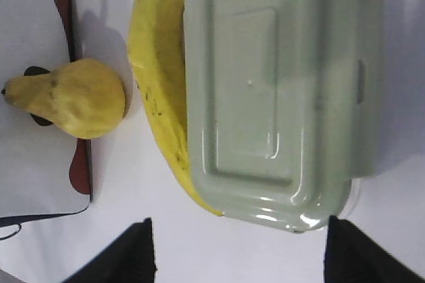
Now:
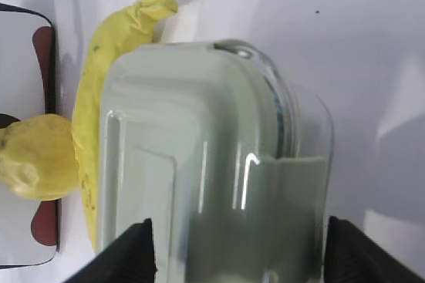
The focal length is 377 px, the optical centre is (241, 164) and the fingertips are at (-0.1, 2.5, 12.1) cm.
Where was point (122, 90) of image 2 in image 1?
out of view
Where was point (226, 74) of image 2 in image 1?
out of view
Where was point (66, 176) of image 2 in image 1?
[112, 110]
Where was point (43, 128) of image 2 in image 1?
[88, 67]
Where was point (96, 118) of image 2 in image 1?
[153, 36]
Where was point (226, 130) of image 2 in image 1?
out of view
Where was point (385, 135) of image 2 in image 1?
out of view
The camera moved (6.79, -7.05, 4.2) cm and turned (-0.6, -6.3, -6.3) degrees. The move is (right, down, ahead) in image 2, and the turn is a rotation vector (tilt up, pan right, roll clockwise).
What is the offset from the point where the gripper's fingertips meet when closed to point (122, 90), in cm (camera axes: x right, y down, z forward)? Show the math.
Same point in image 1: out of view, so can't triangulate
Depth by eye ≈ 15.2 cm
Right of the camera = (x − centre x) × depth / focal length = (122 − 241) × 15.2 / 377 = -4.8 cm
Down from the camera = (y − centre y) × depth / focal length = (90 − 164) × 15.2 / 377 = -3.0 cm
From the fingertips = (right, down, depth) − fingertips = (-4.8, -3.0, 15.2) − (-0.1, 2.5, 12.1) = (-4.7, -5.5, 3.1) cm
Between the fingers? no
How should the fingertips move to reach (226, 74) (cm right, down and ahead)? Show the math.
Same point in image 1: out of view, so can't triangulate
Depth by eye ≈ 11.0 cm
Right of the camera = (x − centre x) × depth / focal length = (226 − 241) × 11.0 / 377 = -0.4 cm
Down from the camera = (y − centre y) × depth / focal length = (74 − 164) × 11.0 / 377 = -2.6 cm
From the fingertips = (right, down, depth) − fingertips = (-0.4, -2.6, 11.0) − (-0.1, 2.5, 12.1) = (-0.3, -5.1, -1.1) cm
Between the fingers? no
